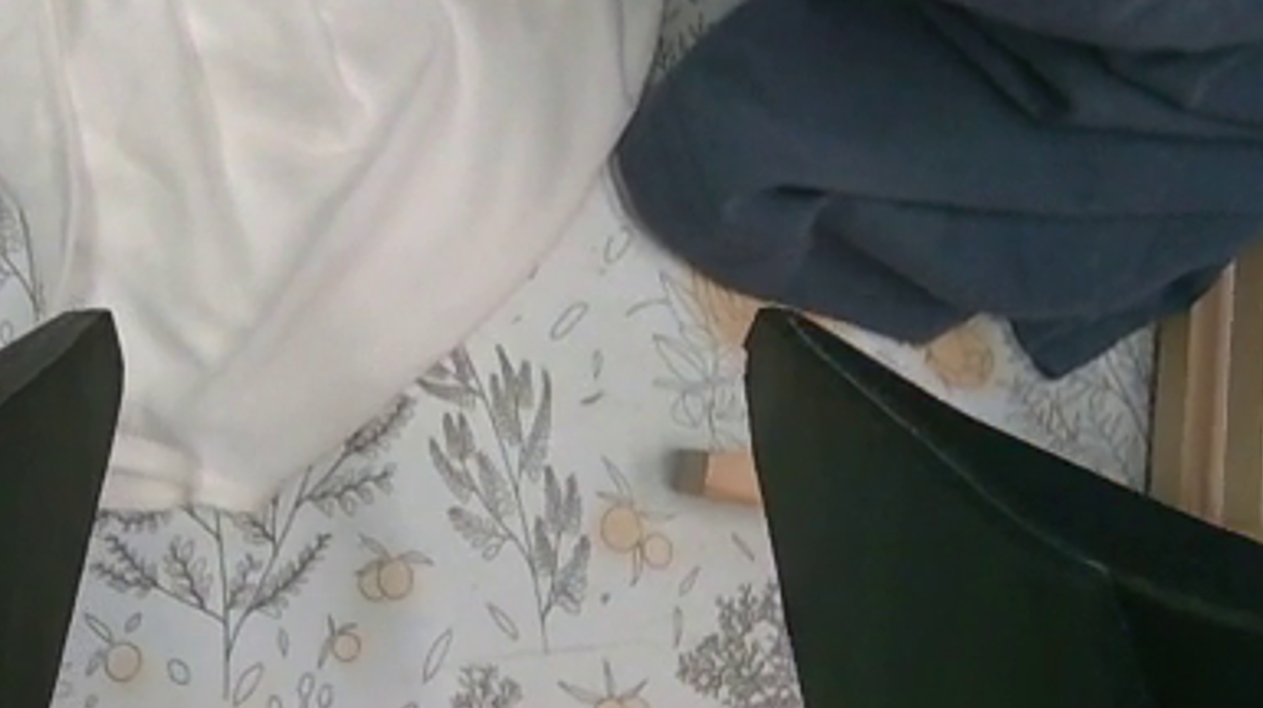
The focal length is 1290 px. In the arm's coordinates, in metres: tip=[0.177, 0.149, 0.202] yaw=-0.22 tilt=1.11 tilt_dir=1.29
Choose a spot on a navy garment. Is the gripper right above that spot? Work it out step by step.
Navy garment: pixel (1084, 24)
Spot straight below the gripper: (350, 417)
Gap right in the picture ≈ 0.144 m
Gap up in the picture ≈ 0.076 m
Picture right, in the arm's axes = (cos(yaw), sin(yaw)) = (cos(-0.22), sin(-0.22)) = (0.976, -0.218)
Picture up, in the arm's axes = (-sin(yaw), cos(yaw)) = (0.218, 0.976)
Move = gap right × picture right + gap up × picture up = 0.144 × (0.976, -0.218) + 0.076 × (0.218, 0.976) = (0.157, 0.043) m
Target = tip + move = (0.177, 0.149) + (0.157, 0.043) = (0.334, 0.192) m
Length of the move = √(0.157² + 0.043²) = 0.163 m
Lined up (within 0.02 m)? 0.163 ≥ 0.02, so no
